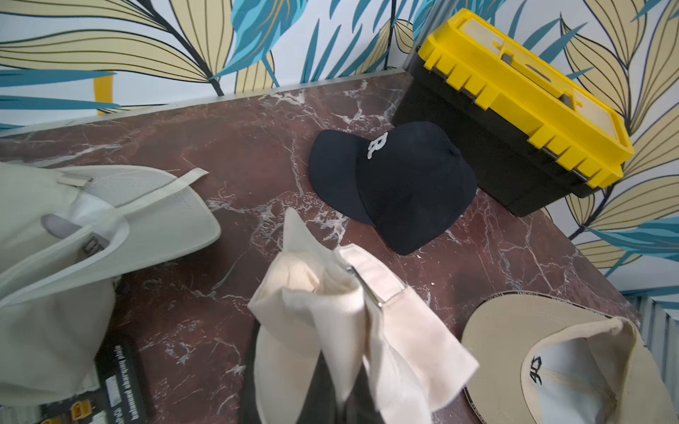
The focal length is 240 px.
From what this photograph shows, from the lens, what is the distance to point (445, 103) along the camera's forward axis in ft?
1.370

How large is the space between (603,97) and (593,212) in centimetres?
22.1

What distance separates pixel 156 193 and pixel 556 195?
60.7 cm

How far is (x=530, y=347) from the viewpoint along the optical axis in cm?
30.7

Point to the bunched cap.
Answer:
(319, 319)

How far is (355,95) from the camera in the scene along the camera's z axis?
0.516 m

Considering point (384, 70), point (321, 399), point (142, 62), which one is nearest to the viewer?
point (321, 399)

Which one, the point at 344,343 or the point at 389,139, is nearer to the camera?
the point at 344,343

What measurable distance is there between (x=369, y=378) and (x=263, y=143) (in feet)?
1.181

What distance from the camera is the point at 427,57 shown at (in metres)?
0.382

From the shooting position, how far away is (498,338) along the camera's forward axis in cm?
31.2

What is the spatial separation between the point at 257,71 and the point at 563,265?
0.677m

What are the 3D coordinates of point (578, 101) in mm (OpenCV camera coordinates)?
(405, -175, 402)

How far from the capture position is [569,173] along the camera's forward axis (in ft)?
1.225

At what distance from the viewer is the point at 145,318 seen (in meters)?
0.229

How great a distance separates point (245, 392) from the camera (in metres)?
0.219

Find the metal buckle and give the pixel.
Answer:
[367, 290]

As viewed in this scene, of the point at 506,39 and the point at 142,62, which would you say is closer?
the point at 142,62

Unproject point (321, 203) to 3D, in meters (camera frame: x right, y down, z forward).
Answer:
(-0.026, -0.011, 0.356)
